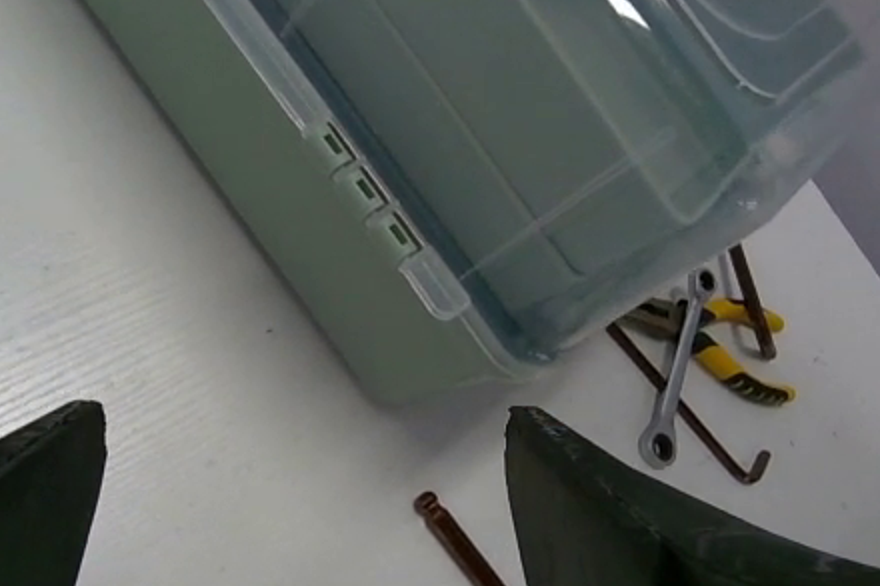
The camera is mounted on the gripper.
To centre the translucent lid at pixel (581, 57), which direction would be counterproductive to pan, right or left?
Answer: Left.
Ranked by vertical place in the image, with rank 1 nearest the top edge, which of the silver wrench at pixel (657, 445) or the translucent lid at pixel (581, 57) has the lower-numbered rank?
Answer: The translucent lid.
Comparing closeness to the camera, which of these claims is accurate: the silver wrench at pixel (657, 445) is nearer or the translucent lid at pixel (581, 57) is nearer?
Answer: The translucent lid is nearer.
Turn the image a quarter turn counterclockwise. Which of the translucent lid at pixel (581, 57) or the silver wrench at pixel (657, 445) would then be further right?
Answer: The silver wrench.
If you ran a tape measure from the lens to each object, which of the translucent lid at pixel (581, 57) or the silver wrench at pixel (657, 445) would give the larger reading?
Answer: The silver wrench.
